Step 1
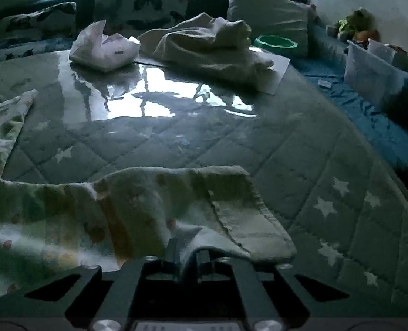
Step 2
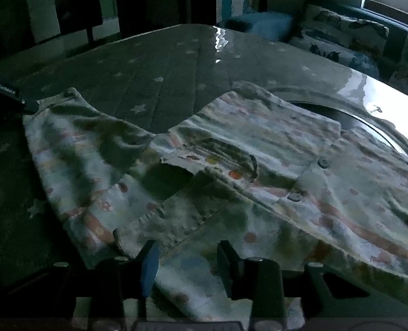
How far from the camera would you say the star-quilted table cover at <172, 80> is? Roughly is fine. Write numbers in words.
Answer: seventeen inches
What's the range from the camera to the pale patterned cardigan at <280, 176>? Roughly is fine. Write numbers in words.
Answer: ten inches
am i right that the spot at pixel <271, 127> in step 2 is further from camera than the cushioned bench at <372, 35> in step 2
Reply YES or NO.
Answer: NO
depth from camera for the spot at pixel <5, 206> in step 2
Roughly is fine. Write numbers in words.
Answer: nine inches
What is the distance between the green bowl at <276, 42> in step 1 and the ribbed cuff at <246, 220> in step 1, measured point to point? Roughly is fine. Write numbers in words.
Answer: sixty-five inches
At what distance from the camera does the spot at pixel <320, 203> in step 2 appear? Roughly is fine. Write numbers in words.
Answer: nine inches
